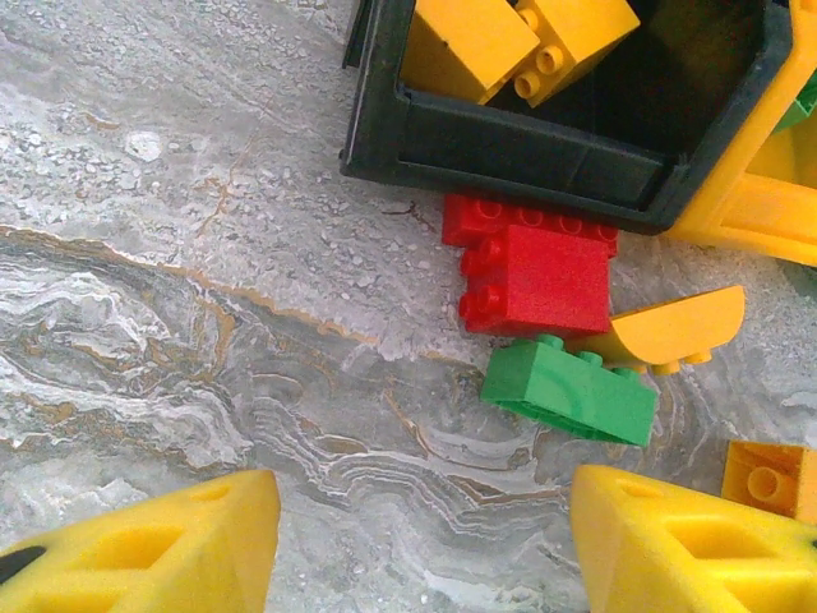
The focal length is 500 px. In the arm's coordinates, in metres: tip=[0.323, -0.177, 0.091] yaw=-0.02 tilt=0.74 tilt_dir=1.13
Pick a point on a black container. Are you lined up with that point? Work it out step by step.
Black container: pixel (512, 148)
Where the gripper would land, going straight down: (342, 461)
Error right in the picture ≈ 0.042 m
Error up in the picture ≈ 0.095 m
Picture right, in the arm's axes = (cos(yaw), sin(yaw)) = (cos(-0.02), sin(-0.02)) = (1.000, -0.020)
Picture up, in the arm's axes = (-sin(yaw), cos(yaw)) = (0.020, 1.000)
Move = error right × picture right + error up × picture up = 0.042 × (1.000, -0.020) + 0.095 × (0.020, 1.000) = (0.044, 0.094) m
Target = tip + move = (0.323, -0.177) + (0.044, 0.094) = (0.367, -0.083) m
Distance to move = √(0.044² + 0.094²) = 0.104 m
Lined up (within 0.02 m)? 0.104 ≥ 0.02, so no
